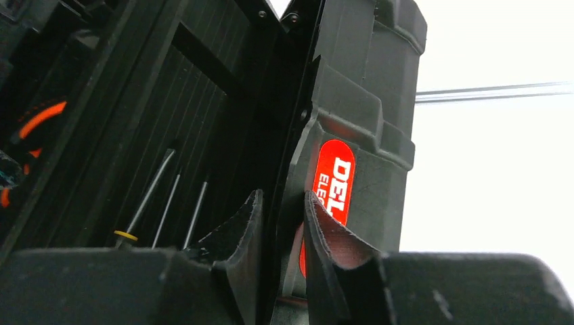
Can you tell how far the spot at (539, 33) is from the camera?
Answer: 21 inches
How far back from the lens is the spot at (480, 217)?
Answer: 21 inches
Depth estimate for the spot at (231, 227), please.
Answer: 4 inches
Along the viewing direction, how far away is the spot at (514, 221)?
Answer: 20 inches
